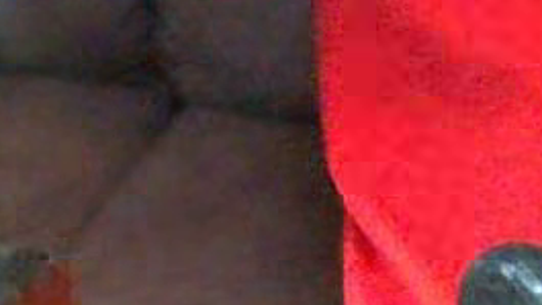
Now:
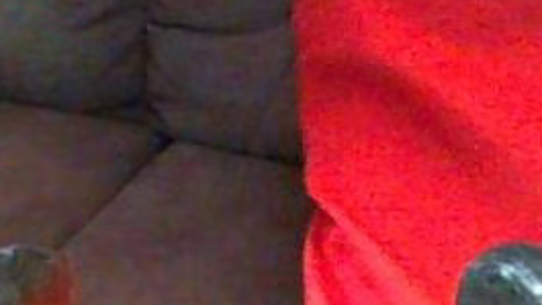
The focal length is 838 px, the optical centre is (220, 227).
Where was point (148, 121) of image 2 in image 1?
[160, 87]
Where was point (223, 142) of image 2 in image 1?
[241, 104]
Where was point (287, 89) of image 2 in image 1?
[307, 44]
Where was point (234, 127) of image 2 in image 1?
[252, 88]
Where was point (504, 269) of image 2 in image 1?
on the gripper
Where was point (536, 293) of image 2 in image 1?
on the gripper
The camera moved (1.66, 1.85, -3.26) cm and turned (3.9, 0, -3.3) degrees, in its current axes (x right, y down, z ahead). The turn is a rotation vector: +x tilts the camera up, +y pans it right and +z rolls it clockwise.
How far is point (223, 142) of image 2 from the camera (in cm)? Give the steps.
In image 1: (241, 104)
Lens distortion: small
With the camera's turn undone = (241, 104) rotated by (-3.9, 0, 3.3) degrees = (246, 163)
Disparity in x = 246 - 223 = 23 px
Pixels from centre = 246 - 220 = 26 px
Depth = (focal length * move right - pixels from centre * move ahead) / disparity = (838 * 1.66 - 26 * (-3.26)) / 23 = (1391.08 - (-84.76)) / 23 = 1475.84 / 23 = 64.2 cm
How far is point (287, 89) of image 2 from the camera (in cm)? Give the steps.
In image 1: (307, 44)
Lens distortion: small
With the camera's turn undone = (307, 44) rotated by (-3.9, 0, 3.3) degrees = (315, 108)
Disparity in x = 315 - 287 = 28 px
Pixels from centre = 315 - 220 = 95 px
Depth = (focal length * move right - pixels from centre * move ahead) / disparity = (838 * 1.66 - 95 * (-3.26)) / 28 = (1391.08 - (-309.7)) / 28 = 1700.78 / 28 = 60.7 cm
